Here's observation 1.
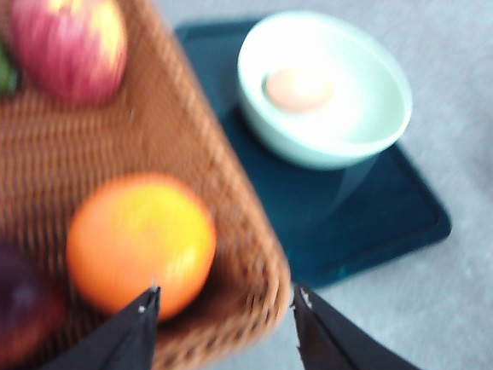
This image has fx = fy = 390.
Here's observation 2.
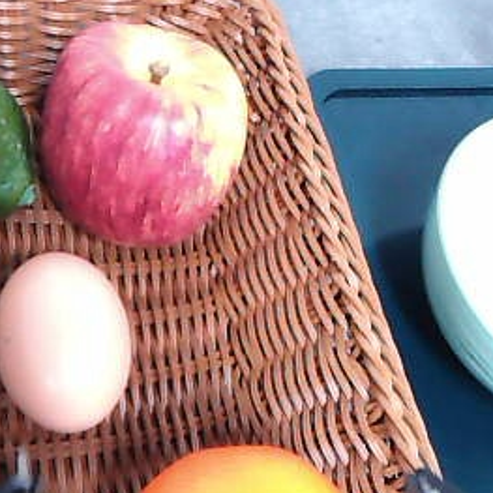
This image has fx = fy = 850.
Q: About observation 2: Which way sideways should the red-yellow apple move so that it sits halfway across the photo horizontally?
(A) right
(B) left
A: A
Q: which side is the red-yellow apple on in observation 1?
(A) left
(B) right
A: A
